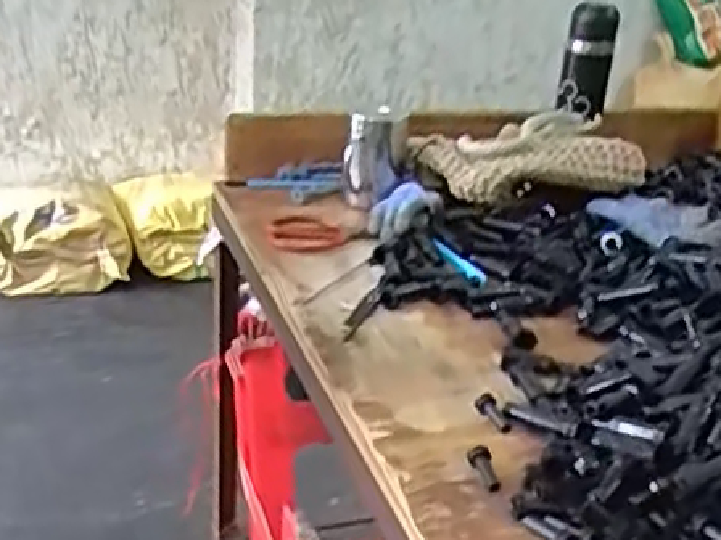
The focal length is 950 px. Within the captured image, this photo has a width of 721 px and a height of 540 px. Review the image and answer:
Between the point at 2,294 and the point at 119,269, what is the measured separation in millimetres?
294

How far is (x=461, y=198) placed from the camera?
3.667 ft

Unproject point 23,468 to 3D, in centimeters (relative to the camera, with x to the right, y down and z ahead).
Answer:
(-63.8, 37.6, 176.5)

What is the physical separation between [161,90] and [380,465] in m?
2.142

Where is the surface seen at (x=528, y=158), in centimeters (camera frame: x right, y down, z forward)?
(18.8, -12.5, 108.6)

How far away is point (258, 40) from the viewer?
2.674m

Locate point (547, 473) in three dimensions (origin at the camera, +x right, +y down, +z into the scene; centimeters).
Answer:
(13.4, 14.5, 68.3)

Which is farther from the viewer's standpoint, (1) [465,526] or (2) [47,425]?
(2) [47,425]

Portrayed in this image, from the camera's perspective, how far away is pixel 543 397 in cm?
80.0

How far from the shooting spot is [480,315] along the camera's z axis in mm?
933

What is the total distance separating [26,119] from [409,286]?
202.5 cm

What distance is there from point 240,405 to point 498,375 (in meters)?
0.463

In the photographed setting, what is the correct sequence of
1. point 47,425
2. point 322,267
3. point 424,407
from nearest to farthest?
point 424,407 → point 322,267 → point 47,425

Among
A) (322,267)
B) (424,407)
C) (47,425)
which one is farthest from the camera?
(47,425)

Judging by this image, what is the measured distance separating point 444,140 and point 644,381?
0.498 m

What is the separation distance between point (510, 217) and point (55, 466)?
1.097m

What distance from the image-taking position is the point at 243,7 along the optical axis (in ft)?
9.006

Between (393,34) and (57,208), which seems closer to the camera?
(57,208)

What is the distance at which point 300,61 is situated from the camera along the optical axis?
2700 millimetres

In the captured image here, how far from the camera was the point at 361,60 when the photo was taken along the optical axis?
2.800 m

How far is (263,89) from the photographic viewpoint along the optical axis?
2730 mm

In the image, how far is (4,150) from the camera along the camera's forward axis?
2752 mm
